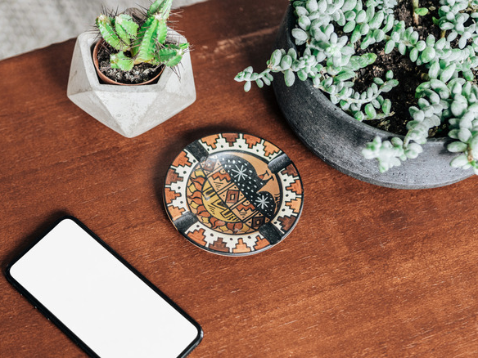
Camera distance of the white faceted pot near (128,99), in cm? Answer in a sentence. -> The camera sees the white faceted pot near (128,99) at a depth of 55 cm.
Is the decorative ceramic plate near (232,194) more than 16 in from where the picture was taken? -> Yes.
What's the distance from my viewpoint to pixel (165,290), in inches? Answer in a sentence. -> Pixel (165,290) lies at roughly 22 in from the camera.
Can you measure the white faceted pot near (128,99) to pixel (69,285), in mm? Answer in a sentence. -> The 3D distance between the white faceted pot near (128,99) and pixel (69,285) comes to 161 mm.
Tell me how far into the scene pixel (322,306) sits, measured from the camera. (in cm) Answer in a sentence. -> Along the camera's viewing axis, pixel (322,306) is 55 cm out.
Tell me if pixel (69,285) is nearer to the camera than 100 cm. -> Yes.
